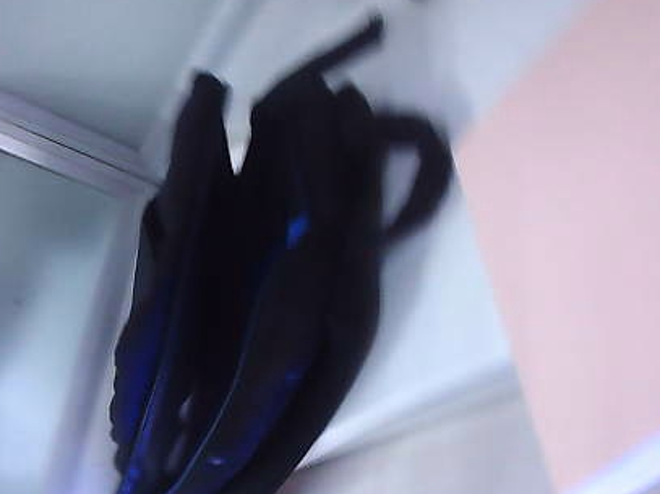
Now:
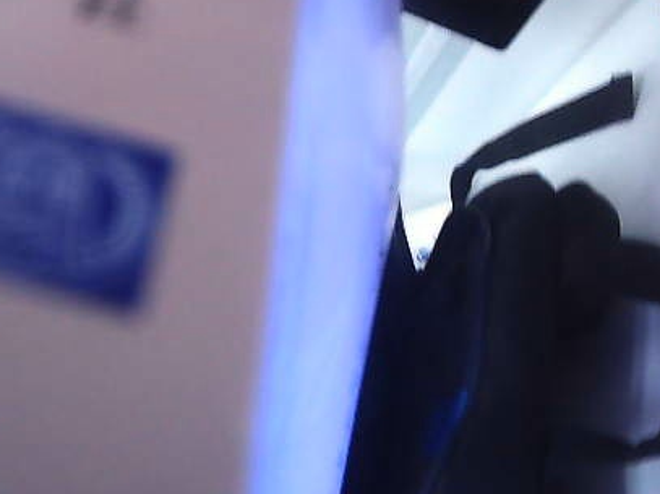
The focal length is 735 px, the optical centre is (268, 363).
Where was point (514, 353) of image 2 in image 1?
[307, 177]
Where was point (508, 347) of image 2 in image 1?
[303, 174]
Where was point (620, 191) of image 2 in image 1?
[372, 88]
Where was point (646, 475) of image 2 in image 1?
[394, 252]
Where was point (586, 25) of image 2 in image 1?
out of view
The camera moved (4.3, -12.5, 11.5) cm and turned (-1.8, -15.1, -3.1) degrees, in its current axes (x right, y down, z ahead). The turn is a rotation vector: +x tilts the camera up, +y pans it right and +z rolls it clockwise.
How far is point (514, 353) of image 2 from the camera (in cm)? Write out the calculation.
Match in image 1: (307, 177)
Lens distortion: small
With the camera's turn undone = (307, 177) rotated by (1.8, 15.1, 3.1) degrees = (522, 150)
Parallax in y = 150 - 353 = -203 px
Pixels from centre = 150 - 363 = -213 px
Depth = (focal length * move down - pixels from centre * move ahead) / parallax = (735 * (-12.5) - (-213) * 11.5) / (-203) = (-9187.5 - (-2449.5)) / (-203) = -6738 / (-203) = 33.2 cm
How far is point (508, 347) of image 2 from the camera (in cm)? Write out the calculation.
Match in image 1: (303, 174)
Lens distortion: small
With the camera's turn undone = (303, 174) rotated by (1.8, 15.1, 3.1) degrees = (517, 146)
Parallax in y = 146 - 347 = -201 px
Pixels from centre = 146 - 363 = -217 px
Depth = (focal length * move down - pixels from centre * move ahead) / parallax = (735 * (-12.5) - (-217) * 11.5) / (-201) = (-9187.5 - (-2495.5)) / (-201) = -6692 / (-201) = 33.3 cm
